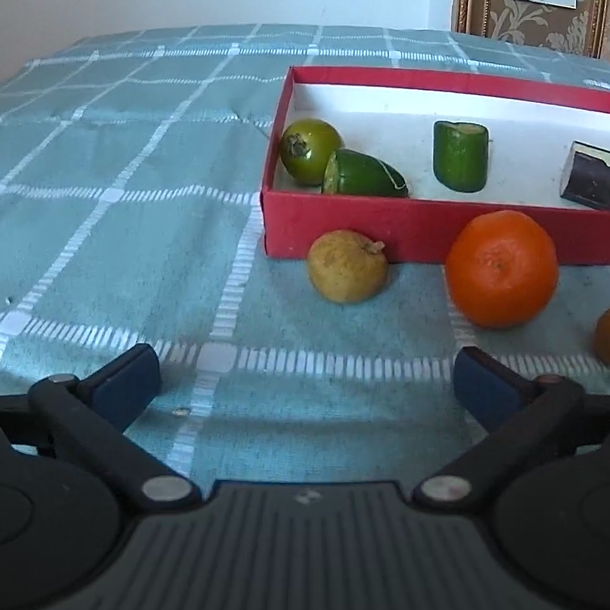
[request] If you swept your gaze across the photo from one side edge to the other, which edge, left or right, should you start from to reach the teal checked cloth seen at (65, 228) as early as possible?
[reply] Left.
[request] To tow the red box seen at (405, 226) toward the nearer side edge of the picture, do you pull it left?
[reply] No.
